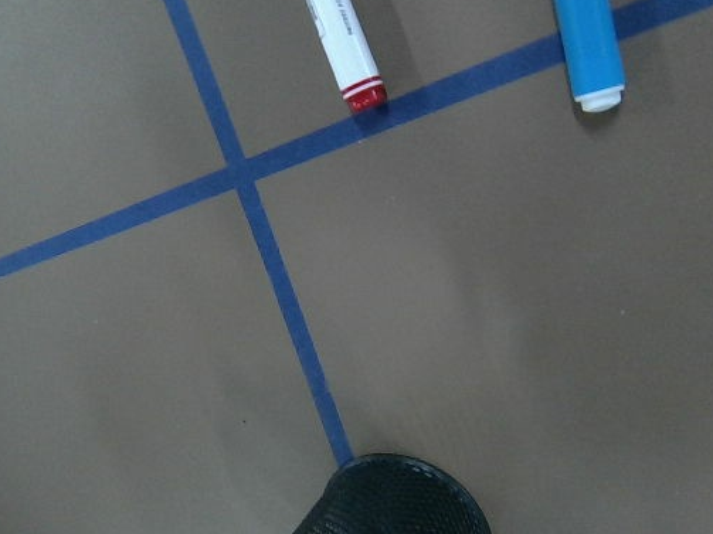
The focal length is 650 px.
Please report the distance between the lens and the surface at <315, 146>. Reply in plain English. 26.6cm.
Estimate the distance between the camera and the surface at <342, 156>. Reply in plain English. The depth is 26.3cm.
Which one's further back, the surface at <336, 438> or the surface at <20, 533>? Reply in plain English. It's the surface at <20, 533>.
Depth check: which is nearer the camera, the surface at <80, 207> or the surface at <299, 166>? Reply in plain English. Going with the surface at <299, 166>.
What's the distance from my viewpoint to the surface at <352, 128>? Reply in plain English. The depth is 25.8cm.
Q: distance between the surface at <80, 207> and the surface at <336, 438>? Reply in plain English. 17.0cm or so.
